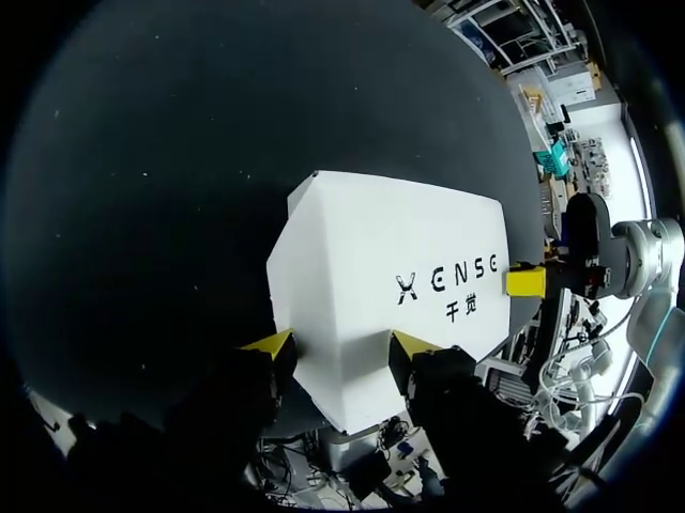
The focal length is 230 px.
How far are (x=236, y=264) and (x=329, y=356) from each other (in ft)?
0.23

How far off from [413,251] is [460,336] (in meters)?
0.08

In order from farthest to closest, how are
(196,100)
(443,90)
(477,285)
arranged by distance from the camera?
(443,90), (477,285), (196,100)

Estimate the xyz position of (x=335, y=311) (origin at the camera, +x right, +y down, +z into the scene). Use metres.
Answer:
(-0.004, 0.027, 0.099)

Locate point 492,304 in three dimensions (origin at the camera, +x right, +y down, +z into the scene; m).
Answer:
(0.127, 0.045, 0.160)

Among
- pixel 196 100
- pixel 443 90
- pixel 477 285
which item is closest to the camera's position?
pixel 196 100

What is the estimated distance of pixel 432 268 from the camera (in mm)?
127

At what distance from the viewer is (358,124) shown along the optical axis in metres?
0.15

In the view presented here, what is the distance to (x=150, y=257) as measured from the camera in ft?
0.30

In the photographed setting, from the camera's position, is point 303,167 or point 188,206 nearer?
point 188,206

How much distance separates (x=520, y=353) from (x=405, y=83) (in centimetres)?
242.1

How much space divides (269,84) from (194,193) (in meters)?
0.09

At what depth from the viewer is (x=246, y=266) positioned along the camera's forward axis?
118mm

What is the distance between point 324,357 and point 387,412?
0.06 m

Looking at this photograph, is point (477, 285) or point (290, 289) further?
point (477, 285)

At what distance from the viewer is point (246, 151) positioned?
0.386ft

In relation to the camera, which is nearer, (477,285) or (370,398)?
(370,398)

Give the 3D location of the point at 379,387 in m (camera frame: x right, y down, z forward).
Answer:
(0.019, 0.075, 0.108)

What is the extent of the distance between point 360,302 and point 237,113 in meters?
0.14

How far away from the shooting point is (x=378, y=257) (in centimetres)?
11.0

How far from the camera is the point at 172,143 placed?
0.10 metres

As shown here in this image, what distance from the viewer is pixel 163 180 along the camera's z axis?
0.09m

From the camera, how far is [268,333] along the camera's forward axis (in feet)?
0.40
